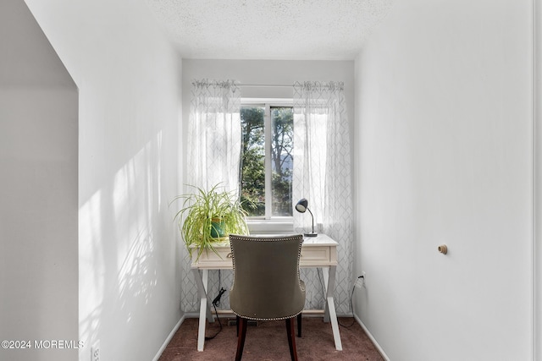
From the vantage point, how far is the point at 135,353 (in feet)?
5.93

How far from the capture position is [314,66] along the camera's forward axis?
2975 mm

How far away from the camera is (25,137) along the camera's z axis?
126 centimetres

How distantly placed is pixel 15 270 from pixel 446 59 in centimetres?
215

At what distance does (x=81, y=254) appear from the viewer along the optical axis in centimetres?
128

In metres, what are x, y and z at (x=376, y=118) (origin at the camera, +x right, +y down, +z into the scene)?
(0.83, -0.49, 2.39)

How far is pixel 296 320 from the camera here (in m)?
2.75

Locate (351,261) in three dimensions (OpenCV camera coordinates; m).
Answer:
(0.77, 0.79, 2.93)

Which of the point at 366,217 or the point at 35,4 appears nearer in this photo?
the point at 35,4

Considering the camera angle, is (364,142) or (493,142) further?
(364,142)

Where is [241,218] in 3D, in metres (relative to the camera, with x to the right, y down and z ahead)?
(-0.25, 0.32, 2.54)

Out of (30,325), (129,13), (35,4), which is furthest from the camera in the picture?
(129,13)

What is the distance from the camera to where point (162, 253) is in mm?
2342

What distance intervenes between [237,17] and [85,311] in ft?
6.82

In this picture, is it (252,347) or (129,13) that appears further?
(252,347)

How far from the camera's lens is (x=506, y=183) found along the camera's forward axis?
1095 millimetres

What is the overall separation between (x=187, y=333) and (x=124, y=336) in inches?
40.4

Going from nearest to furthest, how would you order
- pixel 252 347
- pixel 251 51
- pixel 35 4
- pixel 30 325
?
pixel 35 4
pixel 30 325
pixel 252 347
pixel 251 51

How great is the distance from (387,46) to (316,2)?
1.95 feet

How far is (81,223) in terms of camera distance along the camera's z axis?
1285 millimetres

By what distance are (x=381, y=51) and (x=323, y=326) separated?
7.70 feet

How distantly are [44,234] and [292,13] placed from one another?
2035mm

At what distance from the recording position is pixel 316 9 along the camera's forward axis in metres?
2.14
